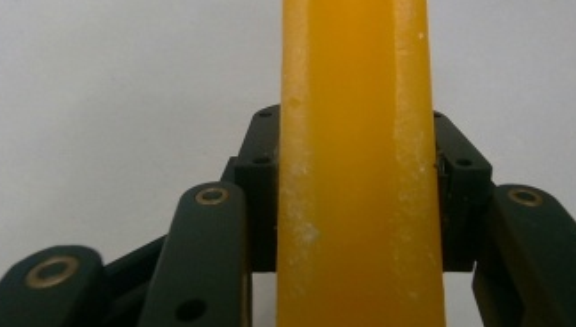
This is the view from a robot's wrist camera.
Q: When you look at this photo, can you tell me which of the two, pixel [169, 63] or pixel [360, 2], is positioned farther away from the camera that took it?
A: Pixel [169, 63]
Q: Please tell me the depth of the orange block at pixel [354, 153] as seen from the camera.
A: Roughly 7.9 centimeters
Q: Along the viewing direction, how far away is pixel [160, 311]?
A: Roughly 5.3 centimeters
Q: Tell me how far into the scene pixel [262, 201] sits, measured from the camera.
A: Roughly 8.4 centimeters
Q: Please report the distance between the lens and pixel [43, 253].
A: Roughly 6.6 centimeters
Q: what depth is pixel [388, 87] at
A: Roughly 8.1 centimeters
Q: depth from camera for pixel [347, 299]
A: Roughly 7.3 centimeters
